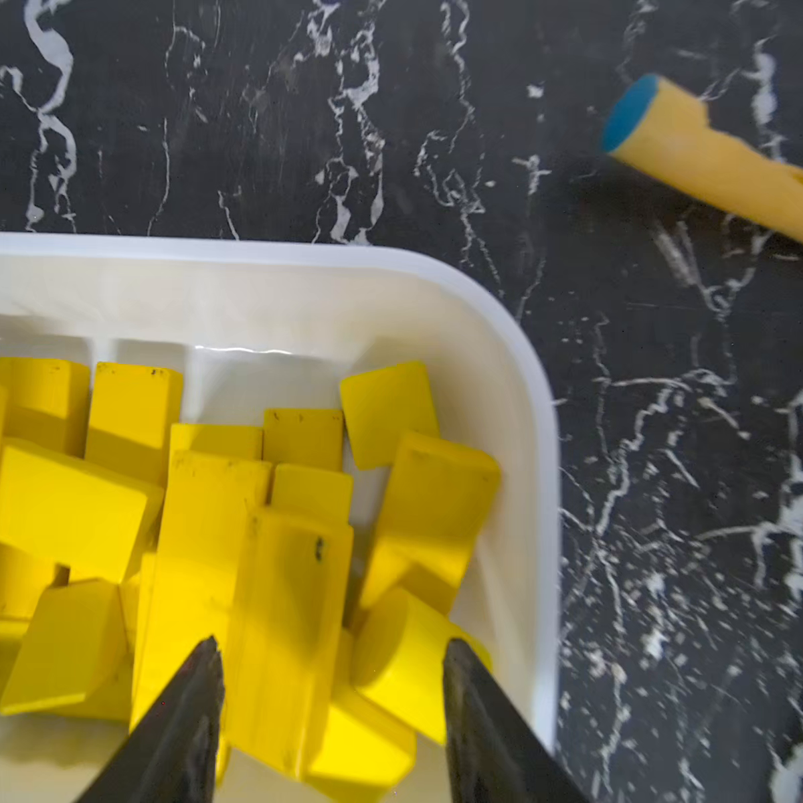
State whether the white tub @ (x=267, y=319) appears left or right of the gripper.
left
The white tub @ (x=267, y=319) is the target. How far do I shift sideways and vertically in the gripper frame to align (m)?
left: 0.026 m / up: 0.042 m
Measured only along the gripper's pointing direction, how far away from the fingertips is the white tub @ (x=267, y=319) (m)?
0.095 m
